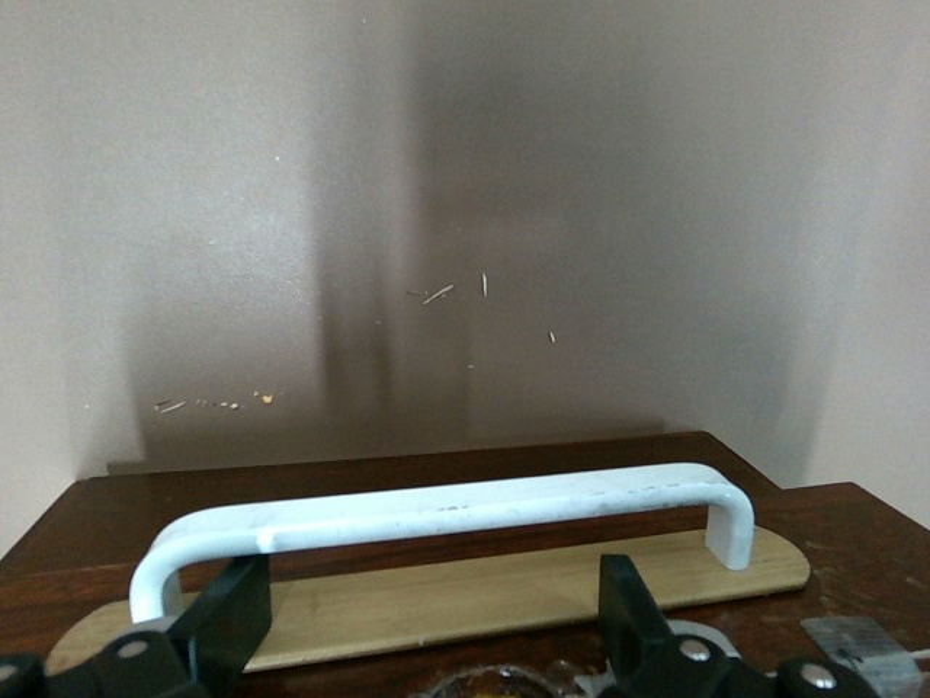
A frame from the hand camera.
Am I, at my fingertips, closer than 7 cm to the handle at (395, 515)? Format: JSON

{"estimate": true}

